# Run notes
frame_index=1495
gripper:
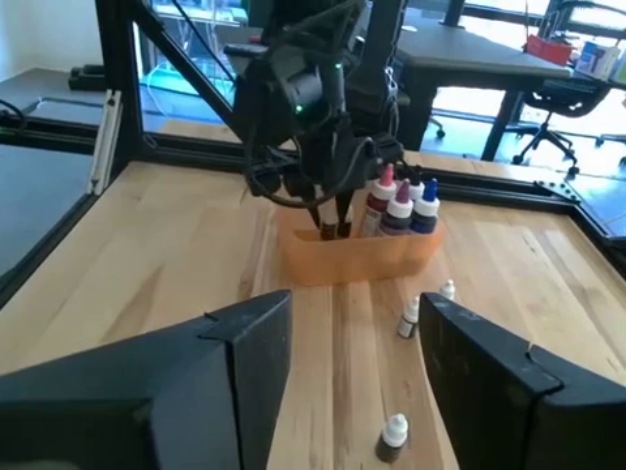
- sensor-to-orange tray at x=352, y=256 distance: 46 centimeters
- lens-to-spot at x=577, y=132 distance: 340 centimeters
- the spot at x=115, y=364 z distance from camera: 6 centimeters
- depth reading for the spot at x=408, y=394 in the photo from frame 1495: 37 centimeters
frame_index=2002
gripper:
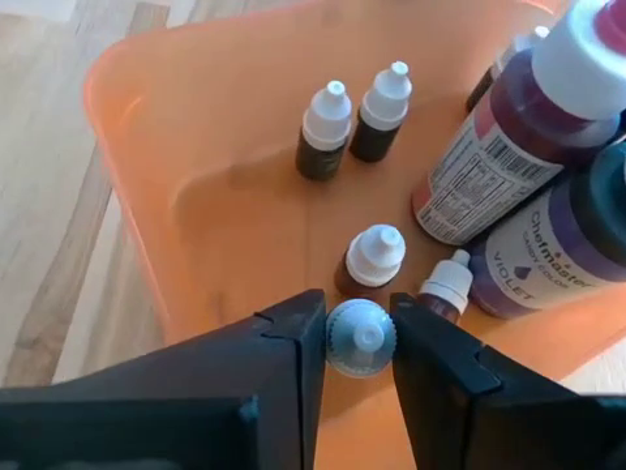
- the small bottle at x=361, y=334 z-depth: 9 centimeters
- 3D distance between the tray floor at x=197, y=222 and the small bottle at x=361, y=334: 9 centimeters
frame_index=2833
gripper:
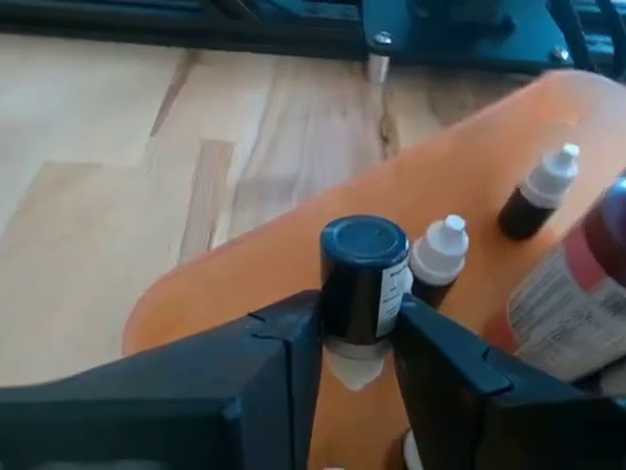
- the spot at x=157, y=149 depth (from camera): 20 centimeters
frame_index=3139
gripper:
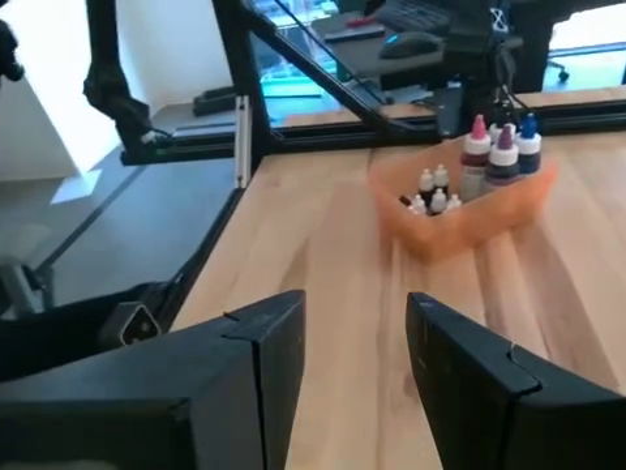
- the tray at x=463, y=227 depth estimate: 45 centimeters
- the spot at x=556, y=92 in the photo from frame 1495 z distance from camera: 285 centimeters
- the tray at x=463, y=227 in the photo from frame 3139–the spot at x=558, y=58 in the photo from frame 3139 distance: 336 centimeters
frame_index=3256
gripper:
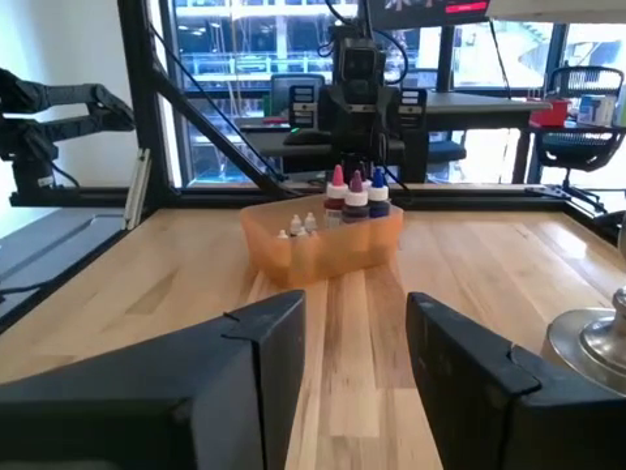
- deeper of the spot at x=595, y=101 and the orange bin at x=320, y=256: the spot at x=595, y=101
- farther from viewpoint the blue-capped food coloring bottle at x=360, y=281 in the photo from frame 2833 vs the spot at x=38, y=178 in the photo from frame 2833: the spot at x=38, y=178 in the photo from frame 2833
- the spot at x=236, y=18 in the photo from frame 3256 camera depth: 319 centimeters
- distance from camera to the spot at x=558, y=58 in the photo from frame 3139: 306 centimeters
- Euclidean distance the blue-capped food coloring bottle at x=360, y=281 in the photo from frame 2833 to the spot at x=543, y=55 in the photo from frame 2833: 22 centimeters
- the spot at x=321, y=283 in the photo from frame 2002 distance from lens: 15 centimeters
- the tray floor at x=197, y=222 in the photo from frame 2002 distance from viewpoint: 16 centimeters
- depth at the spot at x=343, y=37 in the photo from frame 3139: 104 centimeters
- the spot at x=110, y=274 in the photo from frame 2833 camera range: 16 centimeters
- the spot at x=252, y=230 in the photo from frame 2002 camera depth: 16 centimeters
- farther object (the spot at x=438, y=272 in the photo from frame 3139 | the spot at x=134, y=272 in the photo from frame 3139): the spot at x=134, y=272 in the photo from frame 3139
